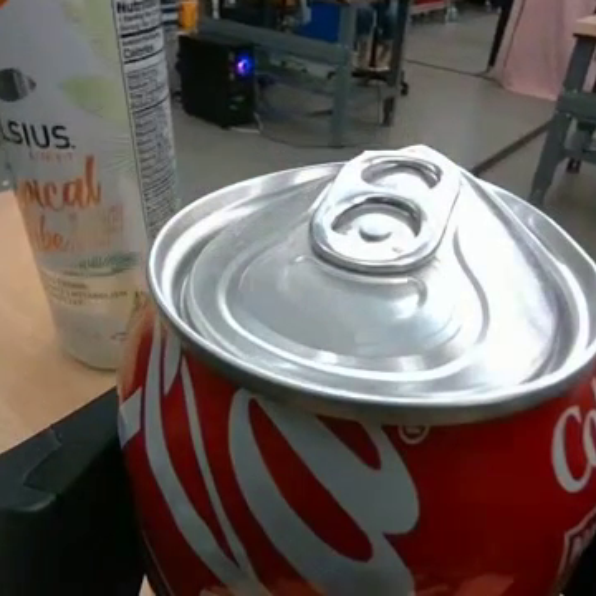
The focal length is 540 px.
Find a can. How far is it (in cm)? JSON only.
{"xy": [67, 52], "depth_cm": 14.6}
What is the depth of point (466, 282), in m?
0.069
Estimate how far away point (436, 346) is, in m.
0.062
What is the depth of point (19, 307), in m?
0.251
